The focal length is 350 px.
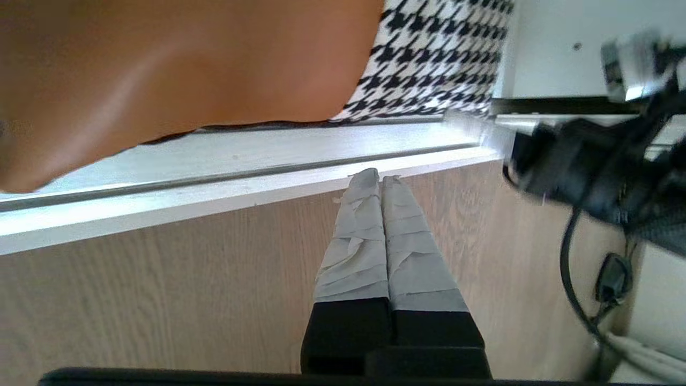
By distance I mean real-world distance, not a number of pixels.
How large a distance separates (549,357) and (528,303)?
1.258 feet

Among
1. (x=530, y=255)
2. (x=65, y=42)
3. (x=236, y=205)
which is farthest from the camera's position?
(x=530, y=255)

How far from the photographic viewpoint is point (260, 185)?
1.136ft

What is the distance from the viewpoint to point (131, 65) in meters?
0.174

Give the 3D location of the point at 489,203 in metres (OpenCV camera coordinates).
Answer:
(0.361, 0.014, 0.862)

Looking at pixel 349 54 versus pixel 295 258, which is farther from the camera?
pixel 295 258

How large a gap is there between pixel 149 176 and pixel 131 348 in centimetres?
19.5

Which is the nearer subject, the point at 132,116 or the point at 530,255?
the point at 132,116

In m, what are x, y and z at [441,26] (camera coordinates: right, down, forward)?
(0.085, -0.149, 0.300)

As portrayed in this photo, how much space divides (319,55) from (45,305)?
318 millimetres

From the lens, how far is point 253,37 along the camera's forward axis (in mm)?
201

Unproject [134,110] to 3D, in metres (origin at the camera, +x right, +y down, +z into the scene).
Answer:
(-0.114, -0.048, 0.188)

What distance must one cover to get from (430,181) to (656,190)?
1.386 ft

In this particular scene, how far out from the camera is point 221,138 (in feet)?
1.042

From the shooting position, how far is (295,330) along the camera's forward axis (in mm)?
496

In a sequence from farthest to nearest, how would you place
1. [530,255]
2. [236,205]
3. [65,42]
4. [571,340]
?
[571,340], [530,255], [236,205], [65,42]

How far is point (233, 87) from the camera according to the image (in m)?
0.217

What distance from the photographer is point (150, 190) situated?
0.284 metres

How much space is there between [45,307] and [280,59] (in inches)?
11.81

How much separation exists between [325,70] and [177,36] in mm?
103

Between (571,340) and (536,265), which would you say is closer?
(536,265)

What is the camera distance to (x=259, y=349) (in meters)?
0.459

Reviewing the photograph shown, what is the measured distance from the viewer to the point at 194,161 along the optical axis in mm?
304
